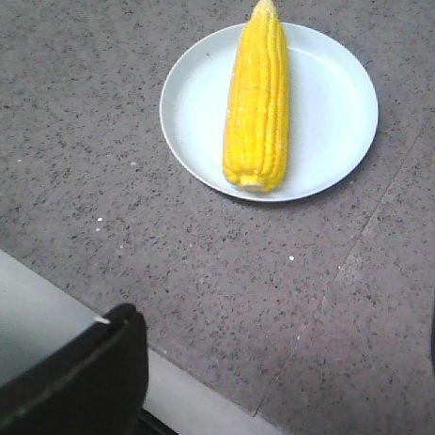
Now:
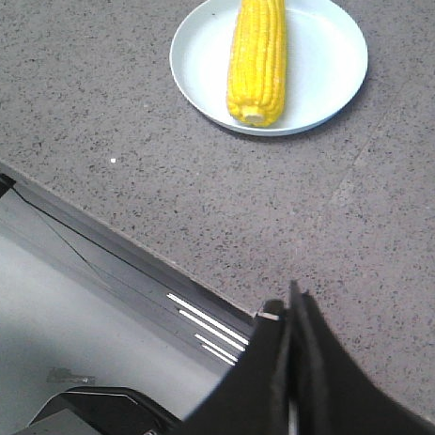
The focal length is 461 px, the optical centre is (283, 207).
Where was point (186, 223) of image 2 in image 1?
[178, 304]
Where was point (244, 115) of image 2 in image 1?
[243, 182]
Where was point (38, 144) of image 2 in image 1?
[15, 209]
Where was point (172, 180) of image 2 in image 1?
[163, 253]
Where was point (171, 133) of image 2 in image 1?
[162, 197]
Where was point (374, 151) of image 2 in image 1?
[384, 219]
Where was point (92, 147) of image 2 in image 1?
[74, 213]
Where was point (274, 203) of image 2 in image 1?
[275, 280]
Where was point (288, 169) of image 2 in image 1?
[290, 240]
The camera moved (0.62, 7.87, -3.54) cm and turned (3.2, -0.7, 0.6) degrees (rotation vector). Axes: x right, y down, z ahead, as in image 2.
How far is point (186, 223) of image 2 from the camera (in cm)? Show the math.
Match in image 1: (178, 304)
Lens distortion: small
With the camera's turn undone = (178, 304) rotated by (-3.2, 0.7, -0.6) degrees = (184, 332)
Parallax in y = 332 - 223 = 109 px
Pixels from centre = 332 - 207 = 125 px
Depth = (focal length × move down - pixels from centre × move ahead) / parallax = (461 × 7.87 - 125 × (-3.54)) / 109 = (3628.07 - (-442.5)) / 109 = 4070.57 / 109 = 37.3 cm
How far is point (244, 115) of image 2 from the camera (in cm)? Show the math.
Match in image 1: (243, 182)
Lens distortion: small
With the camera's turn undone = (243, 182) rotated by (-3.2, 0.7, -0.6) degrees = (249, 208)
Parallax in y = 208 - 115 = 93 px
Pixels from centre = 208 - 207 = 1 px
Depth = (focal length × move down - pixels from centre × move ahead) / parallax = (461 × 7.87 - 1 × (-3.54)) / 93 = (3628.07 - (-3.54)) / 93 = 3631.61 / 93 = 39.0 cm
